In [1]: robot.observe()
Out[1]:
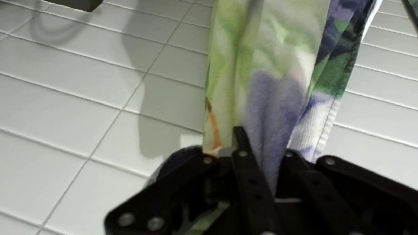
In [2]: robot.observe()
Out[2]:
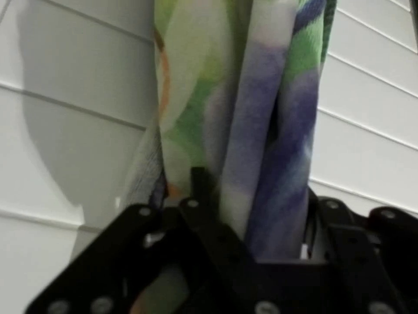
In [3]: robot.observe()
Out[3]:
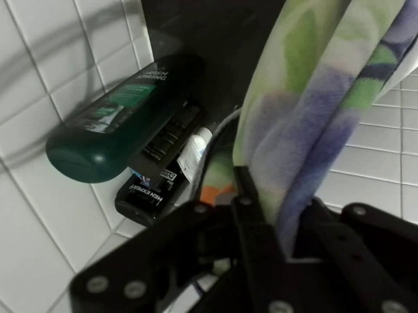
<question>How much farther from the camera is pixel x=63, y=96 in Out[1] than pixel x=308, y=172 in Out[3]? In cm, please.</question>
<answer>19.2 cm.</answer>
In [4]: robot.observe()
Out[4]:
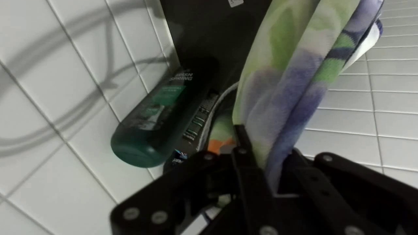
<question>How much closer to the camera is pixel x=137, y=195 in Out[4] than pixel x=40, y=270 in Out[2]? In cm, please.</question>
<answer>7.6 cm.</answer>
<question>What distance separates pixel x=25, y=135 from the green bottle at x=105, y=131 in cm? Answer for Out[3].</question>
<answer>7.5 cm.</answer>
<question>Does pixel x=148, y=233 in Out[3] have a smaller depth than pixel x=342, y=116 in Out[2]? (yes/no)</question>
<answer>Yes.</answer>
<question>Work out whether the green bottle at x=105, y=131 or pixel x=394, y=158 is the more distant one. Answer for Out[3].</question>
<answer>Pixel x=394, y=158.</answer>
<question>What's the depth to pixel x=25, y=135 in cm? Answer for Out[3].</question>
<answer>29.4 cm.</answer>
